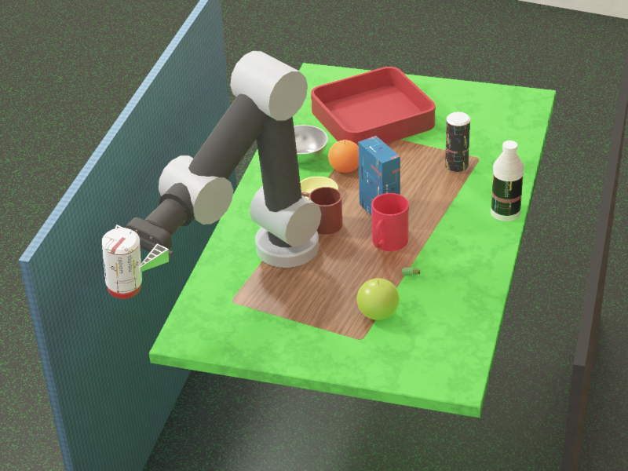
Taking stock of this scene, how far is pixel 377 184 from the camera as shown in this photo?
2.800 m

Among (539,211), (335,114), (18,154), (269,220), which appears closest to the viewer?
(269,220)

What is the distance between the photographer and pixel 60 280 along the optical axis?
8.669ft

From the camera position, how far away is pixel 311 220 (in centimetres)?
272.5

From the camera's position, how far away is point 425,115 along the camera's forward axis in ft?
10.185

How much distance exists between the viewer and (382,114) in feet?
10.483

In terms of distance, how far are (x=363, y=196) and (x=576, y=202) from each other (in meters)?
1.385

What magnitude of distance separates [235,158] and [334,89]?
731 millimetres

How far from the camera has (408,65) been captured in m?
4.756

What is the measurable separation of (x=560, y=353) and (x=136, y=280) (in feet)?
4.885

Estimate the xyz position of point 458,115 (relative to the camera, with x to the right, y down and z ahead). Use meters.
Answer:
(0.320, -0.266, 2.939)

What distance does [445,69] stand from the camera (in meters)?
4.726

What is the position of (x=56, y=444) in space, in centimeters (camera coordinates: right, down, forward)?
(-65.3, 53.1, 335.5)

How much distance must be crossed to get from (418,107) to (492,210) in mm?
450

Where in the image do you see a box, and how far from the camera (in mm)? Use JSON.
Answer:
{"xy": [377, 171], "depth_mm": 2783}

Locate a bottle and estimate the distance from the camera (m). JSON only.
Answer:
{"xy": [507, 184], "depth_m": 2.791}

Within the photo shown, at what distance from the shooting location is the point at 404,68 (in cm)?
474.0

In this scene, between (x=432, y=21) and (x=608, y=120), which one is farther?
(x=432, y=21)

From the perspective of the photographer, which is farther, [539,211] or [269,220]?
[539,211]
